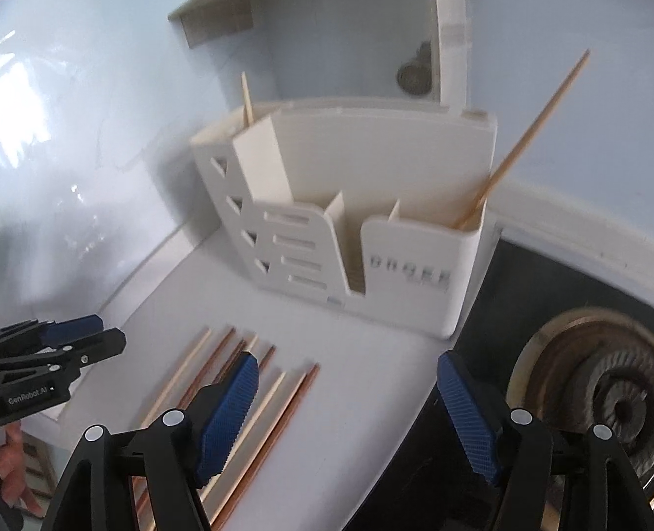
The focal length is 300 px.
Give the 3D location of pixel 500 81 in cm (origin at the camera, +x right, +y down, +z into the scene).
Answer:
(17.3, -19.6, 23.2)

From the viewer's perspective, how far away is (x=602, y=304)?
0.201 m

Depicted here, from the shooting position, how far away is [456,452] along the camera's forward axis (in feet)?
0.545

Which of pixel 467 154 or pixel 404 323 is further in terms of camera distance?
pixel 404 323

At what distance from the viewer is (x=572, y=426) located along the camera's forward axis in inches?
5.31

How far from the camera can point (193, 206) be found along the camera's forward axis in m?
0.382

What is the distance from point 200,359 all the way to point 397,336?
0.190 m

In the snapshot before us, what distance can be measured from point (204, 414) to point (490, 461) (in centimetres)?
7.9

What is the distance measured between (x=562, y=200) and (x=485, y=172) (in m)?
0.210

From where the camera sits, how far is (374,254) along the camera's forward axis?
19.7cm

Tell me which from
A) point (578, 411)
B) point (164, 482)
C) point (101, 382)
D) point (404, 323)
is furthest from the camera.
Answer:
point (101, 382)

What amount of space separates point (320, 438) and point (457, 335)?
0.464 feet

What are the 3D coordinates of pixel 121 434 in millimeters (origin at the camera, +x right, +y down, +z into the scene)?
(-64, 49, 65)

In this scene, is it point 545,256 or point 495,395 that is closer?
point 495,395

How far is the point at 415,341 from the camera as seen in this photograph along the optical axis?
9.48 inches

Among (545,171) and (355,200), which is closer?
(355,200)

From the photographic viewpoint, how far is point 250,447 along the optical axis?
20.4 centimetres

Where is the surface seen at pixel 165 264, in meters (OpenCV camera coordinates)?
(-0.214, -0.004, 0.359)

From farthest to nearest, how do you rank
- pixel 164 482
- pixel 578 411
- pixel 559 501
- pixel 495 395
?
pixel 578 411 → pixel 559 501 → pixel 495 395 → pixel 164 482

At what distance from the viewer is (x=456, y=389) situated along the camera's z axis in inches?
3.43

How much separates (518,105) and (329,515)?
40.8cm

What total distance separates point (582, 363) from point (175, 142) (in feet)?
1.588

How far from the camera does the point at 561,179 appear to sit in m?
0.257
